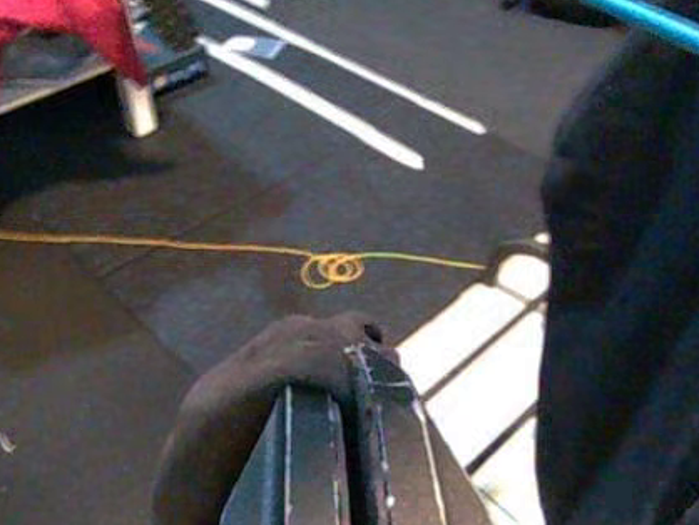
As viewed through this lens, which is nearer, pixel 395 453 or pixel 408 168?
pixel 395 453

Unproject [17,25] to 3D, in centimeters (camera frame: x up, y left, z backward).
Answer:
(36.1, 50.6, -100.5)

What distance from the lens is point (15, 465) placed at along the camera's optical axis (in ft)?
2.944

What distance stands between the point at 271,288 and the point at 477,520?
1.106m

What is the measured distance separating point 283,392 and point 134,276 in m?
1.141

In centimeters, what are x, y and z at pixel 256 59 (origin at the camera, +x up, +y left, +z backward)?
(51.0, 23.7, -171.8)

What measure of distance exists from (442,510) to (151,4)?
3.673ft

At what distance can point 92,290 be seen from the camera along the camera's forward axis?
44.76 inches

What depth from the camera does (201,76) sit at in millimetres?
1644

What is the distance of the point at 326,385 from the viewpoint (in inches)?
3.53

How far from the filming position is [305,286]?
1.177m

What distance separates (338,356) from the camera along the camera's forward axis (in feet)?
0.310

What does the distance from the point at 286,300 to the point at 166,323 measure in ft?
0.674

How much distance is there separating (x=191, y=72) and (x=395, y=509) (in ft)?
5.460

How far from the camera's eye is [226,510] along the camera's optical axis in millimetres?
70

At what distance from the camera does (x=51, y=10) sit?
1039mm

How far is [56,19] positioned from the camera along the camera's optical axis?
41.14 inches

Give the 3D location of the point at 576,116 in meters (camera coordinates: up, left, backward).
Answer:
(0.073, -0.112, -0.354)
